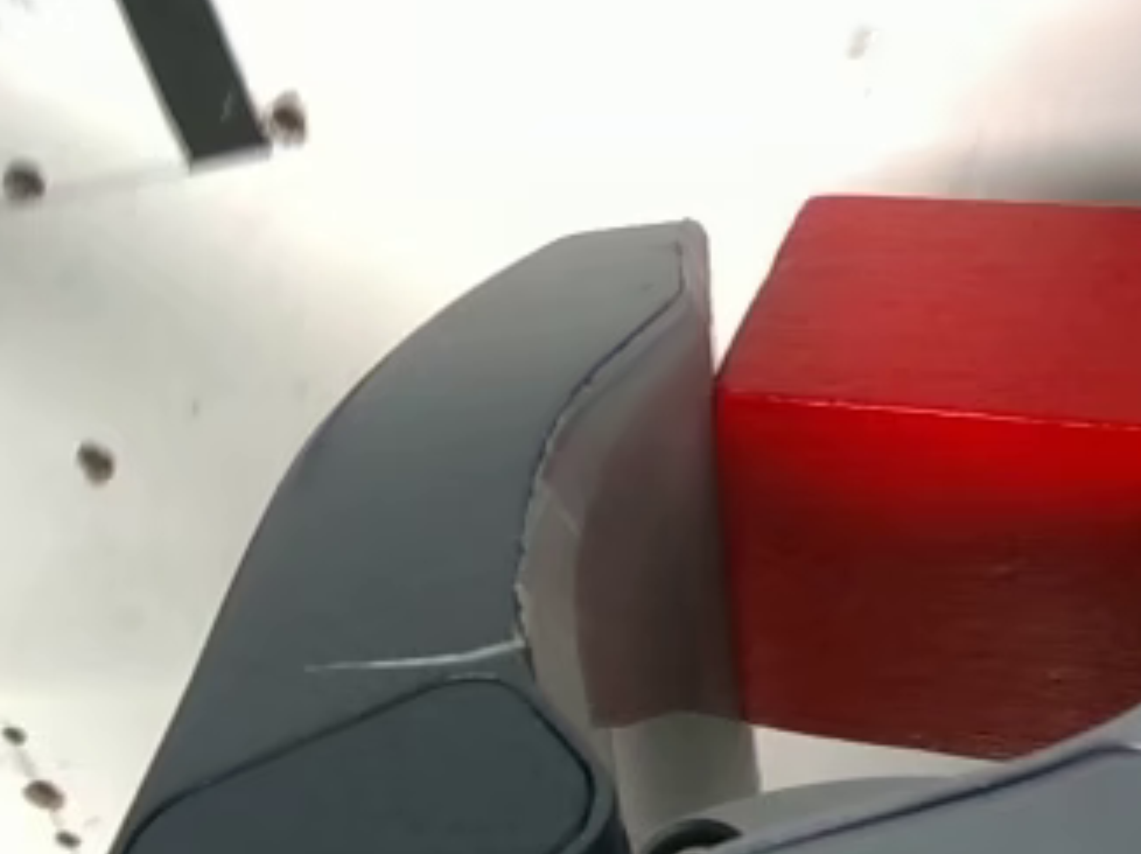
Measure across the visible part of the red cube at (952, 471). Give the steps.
Actual span ≈ 5.4 cm
Endpoints: (940, 752), (965, 199)
Span in the image = √((965 - 940)² + (752 - 199)²) = 554 px
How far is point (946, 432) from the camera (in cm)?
11.2
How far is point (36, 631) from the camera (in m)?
0.340
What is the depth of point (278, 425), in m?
0.295
